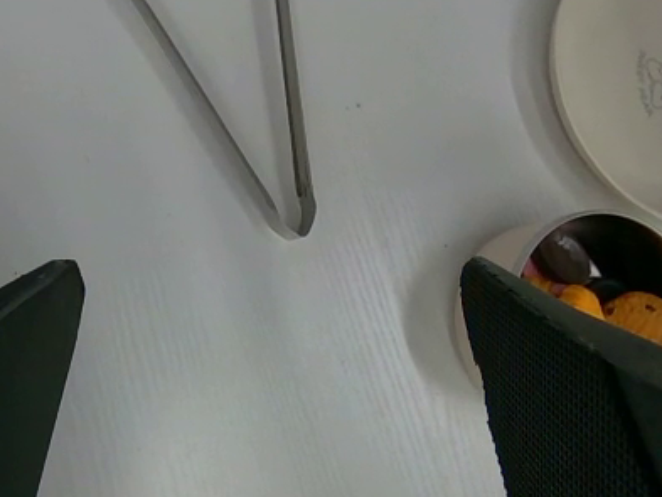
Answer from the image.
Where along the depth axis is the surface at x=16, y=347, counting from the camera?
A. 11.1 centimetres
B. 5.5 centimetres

A

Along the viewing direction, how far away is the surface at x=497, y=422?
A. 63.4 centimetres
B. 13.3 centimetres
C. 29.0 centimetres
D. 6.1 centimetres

B

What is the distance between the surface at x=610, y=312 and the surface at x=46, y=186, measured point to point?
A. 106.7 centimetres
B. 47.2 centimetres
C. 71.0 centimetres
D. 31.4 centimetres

D

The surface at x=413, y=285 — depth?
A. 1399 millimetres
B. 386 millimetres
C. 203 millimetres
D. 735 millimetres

B

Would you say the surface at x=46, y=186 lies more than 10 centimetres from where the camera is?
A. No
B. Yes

B

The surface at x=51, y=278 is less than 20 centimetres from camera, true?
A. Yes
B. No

A

